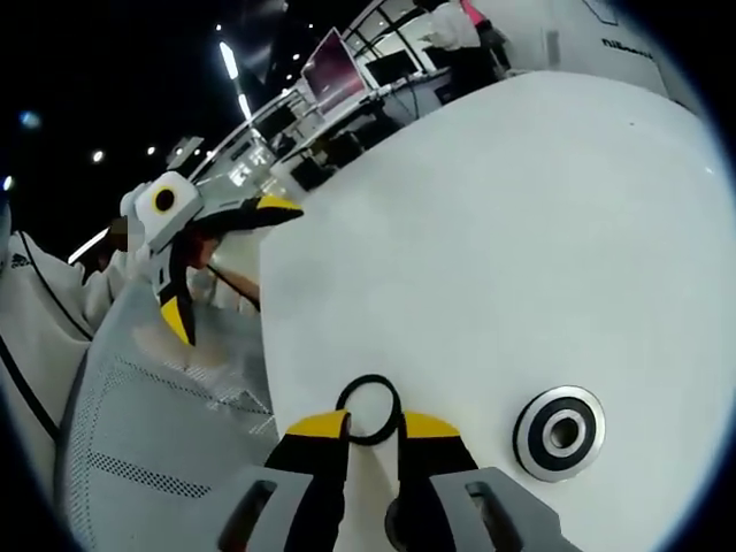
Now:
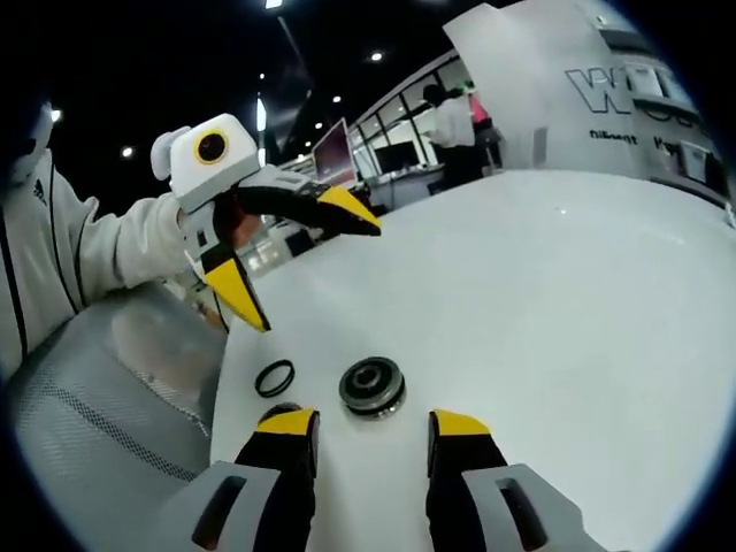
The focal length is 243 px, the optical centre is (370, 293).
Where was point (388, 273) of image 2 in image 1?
[474, 202]
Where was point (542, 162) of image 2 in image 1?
[557, 64]
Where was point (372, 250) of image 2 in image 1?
[424, 167]
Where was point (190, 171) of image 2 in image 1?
moved
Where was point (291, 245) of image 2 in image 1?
[298, 178]
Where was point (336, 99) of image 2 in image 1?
[309, 26]
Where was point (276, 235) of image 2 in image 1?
[280, 171]
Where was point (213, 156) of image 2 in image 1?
moved
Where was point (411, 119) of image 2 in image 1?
[397, 28]
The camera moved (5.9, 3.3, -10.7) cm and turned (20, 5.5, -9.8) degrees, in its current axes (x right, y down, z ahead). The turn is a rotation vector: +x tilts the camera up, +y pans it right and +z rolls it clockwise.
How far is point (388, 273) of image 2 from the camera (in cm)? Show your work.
Same point in image 1: (474, 202)
Lens distortion: too large to triangulate
Depth by eye ≈ 32.8 cm
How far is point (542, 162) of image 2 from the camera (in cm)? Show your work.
Same point in image 1: (557, 64)
Lens distortion: too large to triangulate
Depth by eye ≈ 135.7 cm
